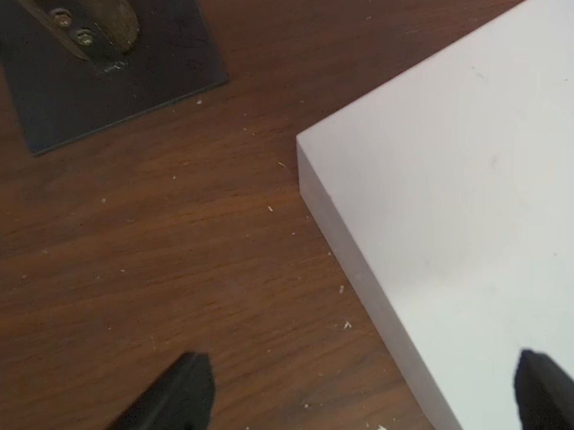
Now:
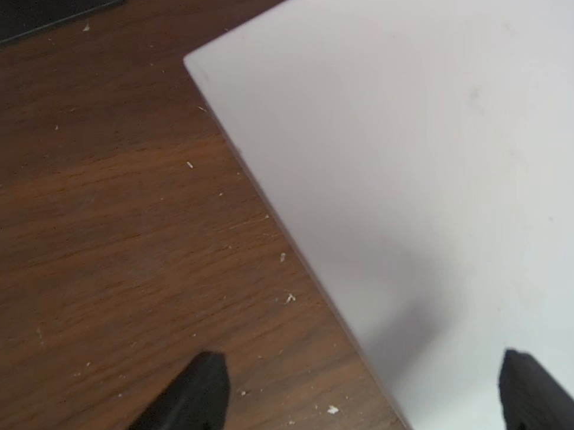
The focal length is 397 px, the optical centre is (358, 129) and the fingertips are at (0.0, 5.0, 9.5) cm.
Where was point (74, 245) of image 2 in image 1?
[182, 270]
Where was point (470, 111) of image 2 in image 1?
[484, 171]
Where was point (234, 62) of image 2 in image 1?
[328, 140]
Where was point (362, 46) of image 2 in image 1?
[405, 126]
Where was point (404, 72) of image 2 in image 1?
[435, 143]
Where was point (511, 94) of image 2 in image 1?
[515, 159]
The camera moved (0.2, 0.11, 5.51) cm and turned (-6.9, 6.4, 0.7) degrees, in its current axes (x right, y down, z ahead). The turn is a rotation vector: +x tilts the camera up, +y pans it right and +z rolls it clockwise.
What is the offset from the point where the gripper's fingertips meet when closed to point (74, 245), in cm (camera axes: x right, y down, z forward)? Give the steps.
Match in image 1: (182, 270)
Lens distortion: small
Corrected for the turn = (182, 270) rotated by (6.9, -6.4, -0.7) degrees = (135, 227)
Disparity in x = 135 − 74 = 61 px
Pixels from centre = 135 − 358 = -223 px
Depth = (focal length × move right − pixels from centre × move ahead) ÷ disparity = (397 × 0.2 − (-223) × 5.51) ÷ 61 = (79.4 − (-1228.73)) ÷ 61 = 1308.13 ÷ 61 = 21.4 cm
Right of the camera ≈ -15.3 cm
Down from the camera ≈ 5.8 cm
Offset = (right, down, depth) − fingertips = (-15.3, 5.8, 21.4) − (0.0, 5.0, 9.5) = (-15.3, 0.8, 11.9) cm
Would the fingertips close on that exact spot? no
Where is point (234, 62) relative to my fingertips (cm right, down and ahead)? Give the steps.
Match in image 1: (328, 140)
Lens distortion: small
Corrected for the turn = (328, 140) rotated by (6.9, -6.4, -0.7) degrees = (282, 92)
Disparity in x = 282 − 234 = 48 px
Pixels from centre = 282 − 358 = -76 px
Depth = (focal length × move right − pixels from centre × move ahead) ÷ disparity = (397 × 0.2 − (-76) × 5.51) ÷ 48 = (79.4 − (-418.76)) ÷ 48 = 498.16 ÷ 48 = 10.4 cm
Right of the camera ≈ -3.3 cm
Down from the camera ≈ -1.6 cm
Offset = (right, down, depth) − fingertips = (-3.3, -1.6, 10.4) − (0.0, 5.0, 9.5) = (-3.3, -6.6, 0.9) cm
Would the fingertips close on that exact spot? no
